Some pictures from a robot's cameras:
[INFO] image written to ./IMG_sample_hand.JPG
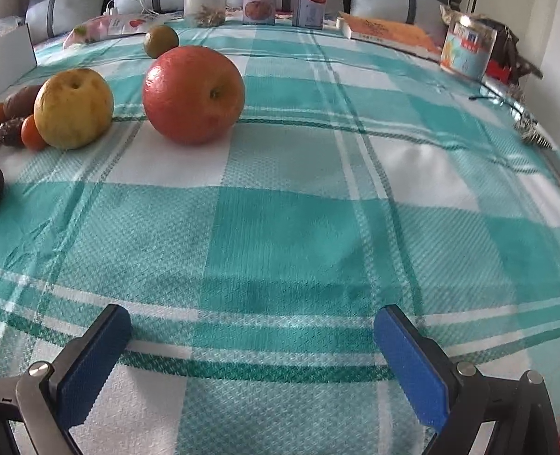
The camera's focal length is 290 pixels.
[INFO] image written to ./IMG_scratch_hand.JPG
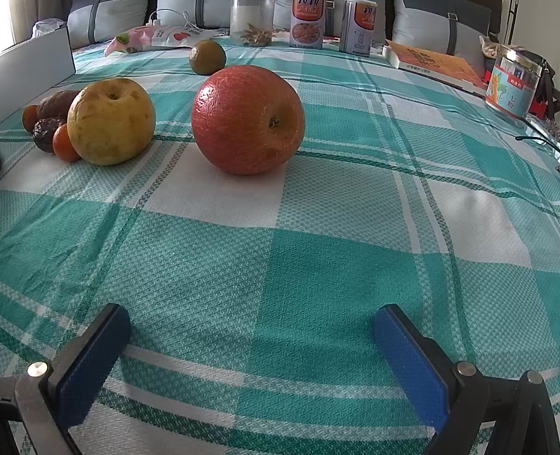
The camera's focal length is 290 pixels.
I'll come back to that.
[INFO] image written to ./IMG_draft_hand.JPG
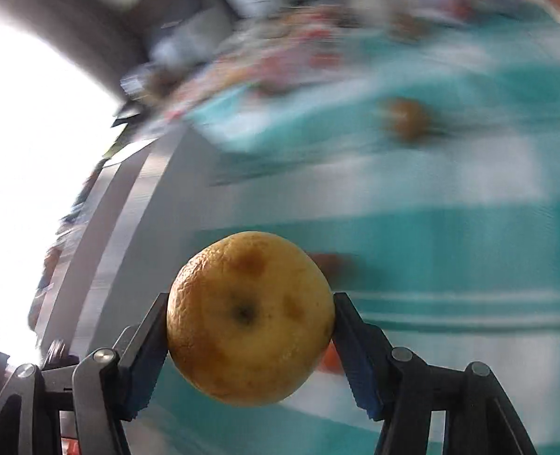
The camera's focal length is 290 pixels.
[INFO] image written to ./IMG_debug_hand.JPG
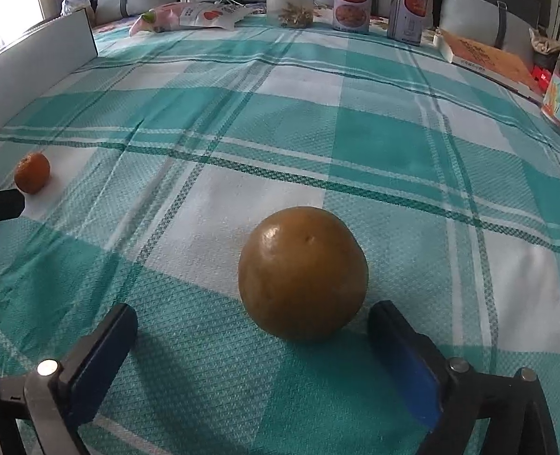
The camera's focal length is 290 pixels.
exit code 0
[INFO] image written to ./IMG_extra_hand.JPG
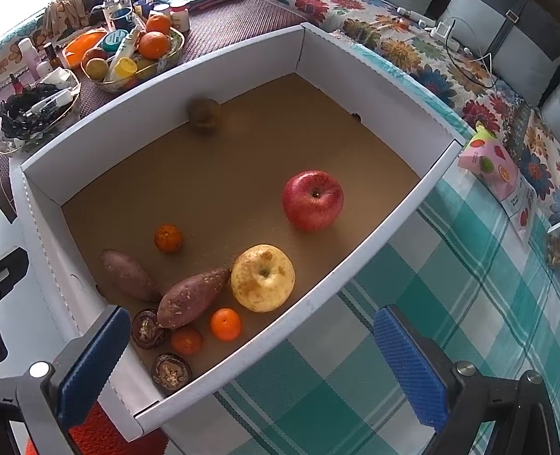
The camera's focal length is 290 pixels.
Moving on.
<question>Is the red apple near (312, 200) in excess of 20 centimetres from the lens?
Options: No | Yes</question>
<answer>Yes</answer>
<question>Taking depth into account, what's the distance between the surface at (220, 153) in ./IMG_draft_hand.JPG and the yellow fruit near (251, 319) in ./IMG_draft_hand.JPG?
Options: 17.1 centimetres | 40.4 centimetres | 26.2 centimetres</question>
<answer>40.4 centimetres</answer>
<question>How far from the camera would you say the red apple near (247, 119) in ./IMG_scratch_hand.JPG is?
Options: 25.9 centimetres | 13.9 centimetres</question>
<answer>13.9 centimetres</answer>
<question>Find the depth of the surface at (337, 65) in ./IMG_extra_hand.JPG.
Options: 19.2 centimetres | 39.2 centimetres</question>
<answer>39.2 centimetres</answer>
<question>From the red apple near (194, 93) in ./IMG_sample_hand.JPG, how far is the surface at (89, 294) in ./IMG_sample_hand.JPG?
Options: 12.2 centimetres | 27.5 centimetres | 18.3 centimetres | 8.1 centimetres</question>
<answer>12.2 centimetres</answer>
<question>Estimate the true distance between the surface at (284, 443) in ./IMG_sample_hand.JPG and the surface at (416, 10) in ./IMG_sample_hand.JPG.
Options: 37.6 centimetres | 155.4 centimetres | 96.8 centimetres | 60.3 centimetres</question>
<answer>155.4 centimetres</answer>
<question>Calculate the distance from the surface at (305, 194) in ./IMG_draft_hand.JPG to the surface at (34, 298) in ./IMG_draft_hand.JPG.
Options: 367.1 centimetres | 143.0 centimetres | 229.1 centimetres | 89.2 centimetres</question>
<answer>143.0 centimetres</answer>
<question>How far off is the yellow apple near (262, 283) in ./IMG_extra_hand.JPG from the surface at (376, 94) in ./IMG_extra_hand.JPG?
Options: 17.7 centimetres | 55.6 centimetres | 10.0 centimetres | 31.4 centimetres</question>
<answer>31.4 centimetres</answer>
